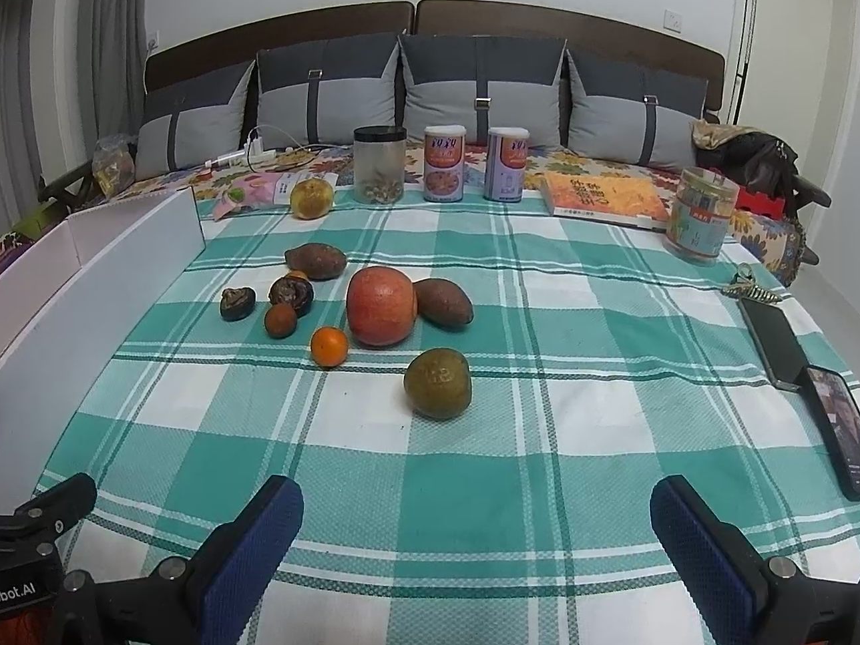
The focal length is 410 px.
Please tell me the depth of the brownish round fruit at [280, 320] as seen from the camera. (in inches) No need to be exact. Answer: 13 in
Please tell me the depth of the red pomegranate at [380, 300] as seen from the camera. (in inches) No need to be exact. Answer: 12 in
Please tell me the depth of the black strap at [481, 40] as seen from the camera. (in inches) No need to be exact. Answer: 43 in
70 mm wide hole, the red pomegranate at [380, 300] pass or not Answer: yes
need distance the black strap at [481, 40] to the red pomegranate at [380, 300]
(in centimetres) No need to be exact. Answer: 132 cm
